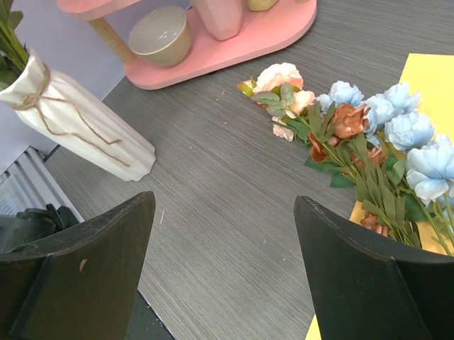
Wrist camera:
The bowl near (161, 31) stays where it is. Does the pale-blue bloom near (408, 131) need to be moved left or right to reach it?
Left
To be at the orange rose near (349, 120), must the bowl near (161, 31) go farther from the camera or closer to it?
Closer
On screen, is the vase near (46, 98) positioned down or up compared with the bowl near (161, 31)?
Down
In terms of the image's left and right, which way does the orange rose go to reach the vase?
Left
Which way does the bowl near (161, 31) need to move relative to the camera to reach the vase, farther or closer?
Closer
